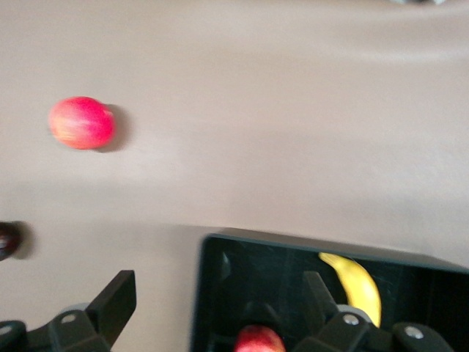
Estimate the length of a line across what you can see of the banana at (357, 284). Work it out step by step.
Real span ≈ 3.8 cm
Edge pixels: (345, 292), (370, 276)
Span in pixels = √((370 - 345)² + (292 - 276)²) = 30 px
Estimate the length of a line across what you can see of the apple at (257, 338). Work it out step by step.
Real span ≈ 5.9 cm
Edge pixels: (237, 338), (281, 338)
Span in pixels = 281 - 237 = 44 px
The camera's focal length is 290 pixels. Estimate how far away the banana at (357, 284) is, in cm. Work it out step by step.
Distance = focal length × real span / span in pixels = 290 × 3.8 / 30 = 36.7 cm
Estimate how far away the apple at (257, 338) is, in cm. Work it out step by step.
Distance = focal length × real span / span in pixels = 290 × 5.9 / 44 = 38.9 cm
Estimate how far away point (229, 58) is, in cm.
42.1
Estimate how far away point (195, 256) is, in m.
0.425
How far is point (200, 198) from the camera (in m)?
0.424
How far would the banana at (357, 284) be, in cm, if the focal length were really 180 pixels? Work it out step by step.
Distance = focal length × real span / span in pixels = 180 × 3.8 / 30 = 22.8 cm
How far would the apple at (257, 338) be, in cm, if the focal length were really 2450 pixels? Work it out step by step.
Distance = focal length × real span / span in pixels = 2450 × 5.9 / 44 = 328.5 cm
